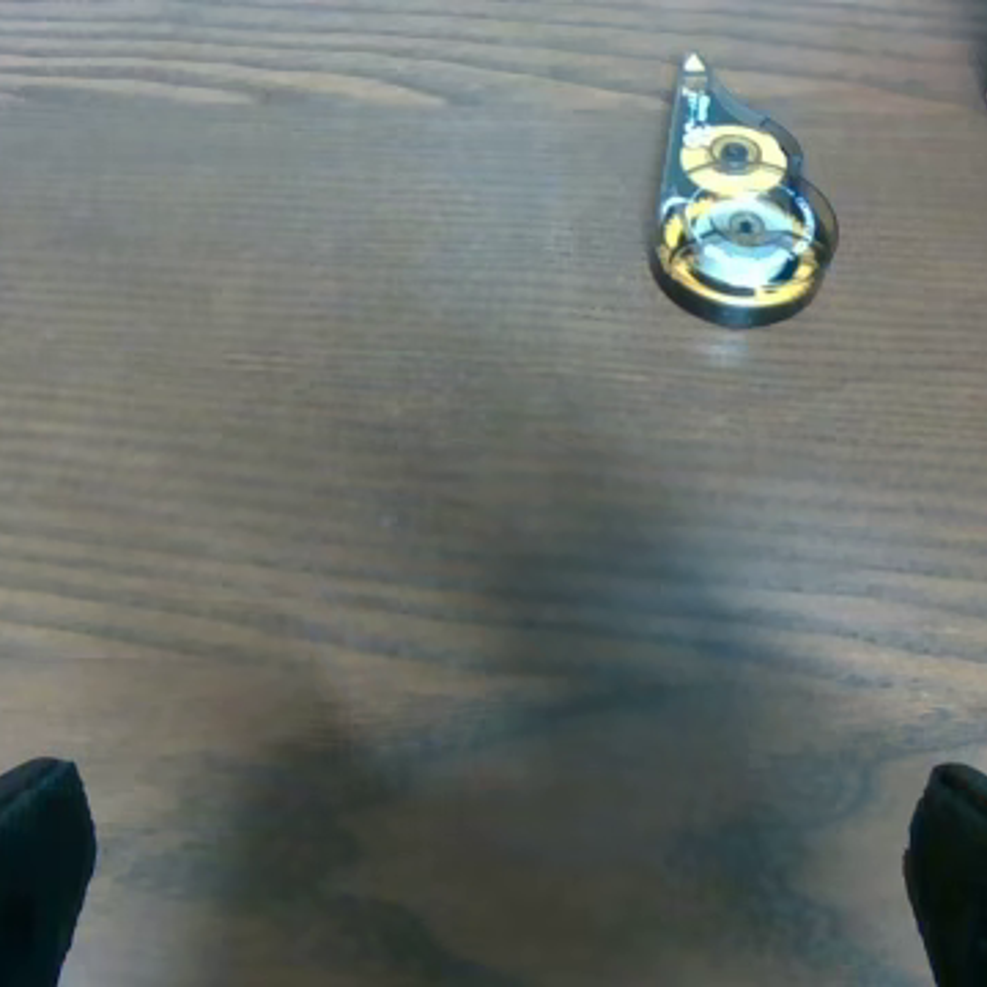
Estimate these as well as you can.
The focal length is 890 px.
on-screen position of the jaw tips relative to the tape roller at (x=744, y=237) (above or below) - below
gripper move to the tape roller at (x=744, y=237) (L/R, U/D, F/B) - right: 6 cm / up: 3 cm / forward: 16 cm
